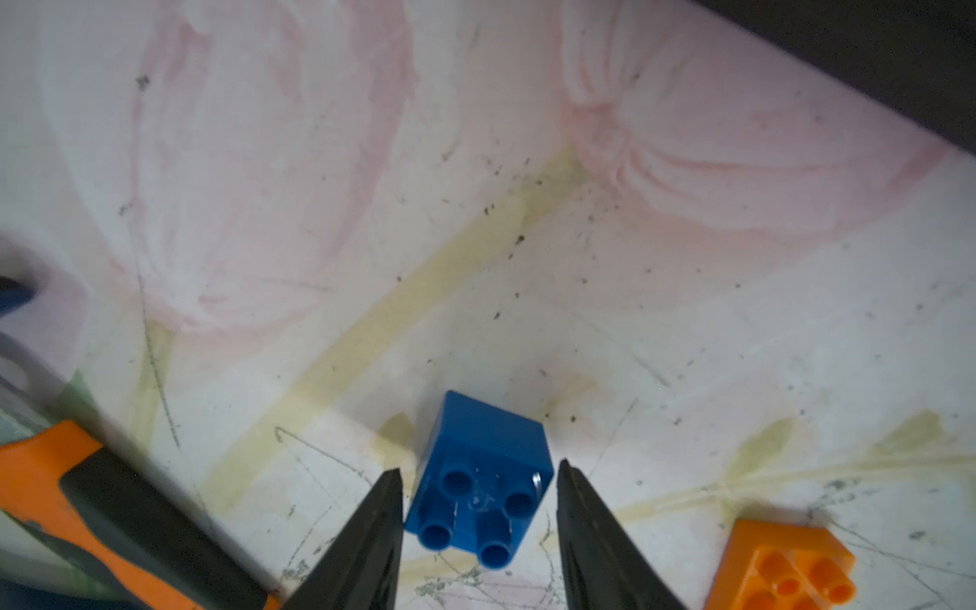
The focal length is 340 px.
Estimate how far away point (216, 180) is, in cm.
8.8
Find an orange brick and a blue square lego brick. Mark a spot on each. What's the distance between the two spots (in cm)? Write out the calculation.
Orange brick: at (784, 568), depth: about 10.3 cm
Blue square lego brick: at (486, 477), depth: about 8.3 cm
Offset across the image: about 9.7 cm
Depth offset = 10.3 - 8.3 = 2.0 cm
Total distance = sqrt(offset across the image^2 + depth offset^2) = sqrt(9.7^2 + 2.0^2) = 9.9 cm
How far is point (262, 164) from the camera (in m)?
0.087
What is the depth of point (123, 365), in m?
0.101
